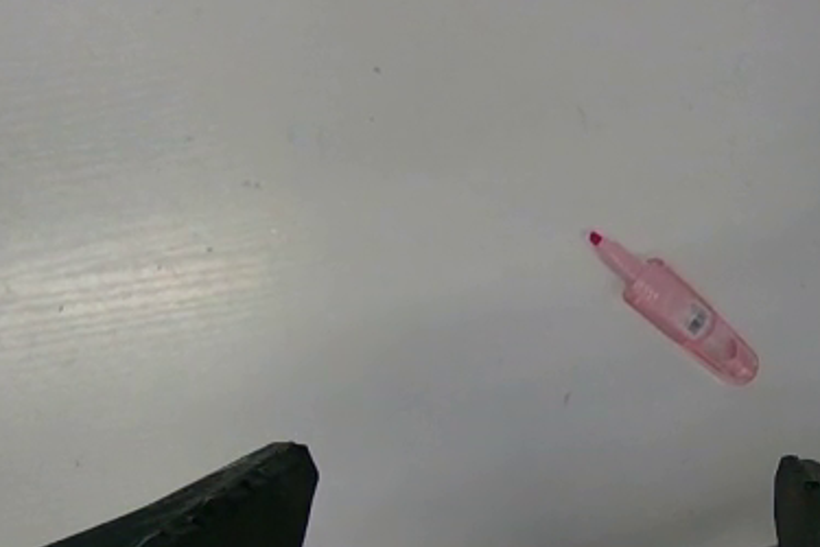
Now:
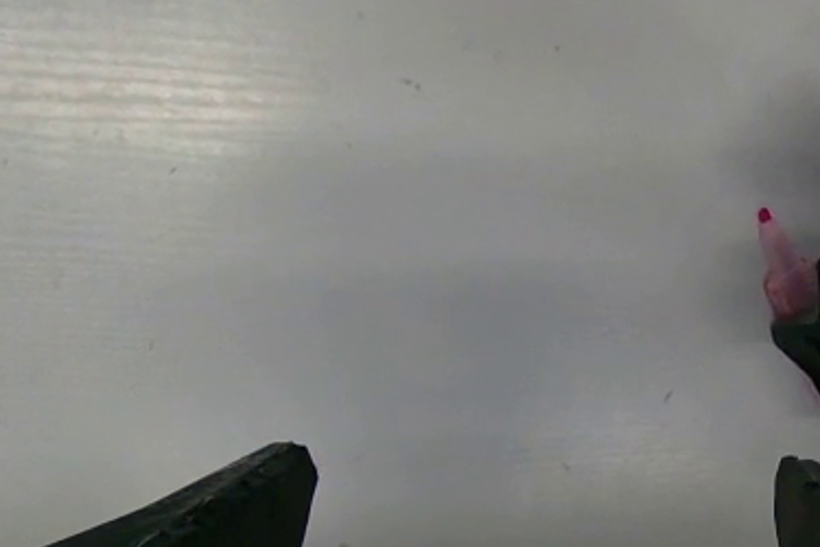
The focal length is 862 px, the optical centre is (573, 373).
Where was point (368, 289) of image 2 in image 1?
[260, 369]
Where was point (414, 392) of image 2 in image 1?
[327, 451]
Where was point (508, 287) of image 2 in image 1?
[388, 336]
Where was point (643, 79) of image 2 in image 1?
[460, 125]
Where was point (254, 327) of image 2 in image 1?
[166, 426]
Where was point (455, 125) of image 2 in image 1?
[301, 208]
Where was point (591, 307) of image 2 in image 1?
[471, 335]
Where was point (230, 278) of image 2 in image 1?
[134, 389]
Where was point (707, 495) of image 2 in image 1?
[636, 483]
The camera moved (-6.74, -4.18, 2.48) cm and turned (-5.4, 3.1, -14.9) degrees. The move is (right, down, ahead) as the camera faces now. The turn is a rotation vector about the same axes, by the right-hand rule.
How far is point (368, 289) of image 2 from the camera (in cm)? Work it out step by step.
Same point in image 1: (260, 369)
Lens distortion: small
With the camera's turn undone = (260, 369) rotated by (5.4, -3.1, 14.9) degrees = (226, 198)
Shift in x = 226 - 368 = -142 px
Pixels from centre = 226 - 573 = -347 px
Depth = (focal length * move right - pixels from centre * move ahead) / shift = (862 * (-6.74) - (-347) * 2.48) / (-142) = (-5809.88 - (-860.56)) / (-142) = -4949.32 / (-142) = 34.9 cm
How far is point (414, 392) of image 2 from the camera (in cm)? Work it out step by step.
Same point in image 1: (327, 451)
Lens distortion: small
With the camera's turn undone = (327, 451) rotated by (5.4, -3.1, 14.9) degrees = (275, 298)
Shift in x = 275 - 414 = -139 px
Pixels from centre = 275 - 573 = -298 px
Depth = (focal length * move right - pixels from centre * move ahead) / shift = (862 * (-6.74) - (-298) * 2.48) / (-139) = (-5809.88 - (-739.04)) / (-139) = -5070.84 / (-139) = 36.5 cm
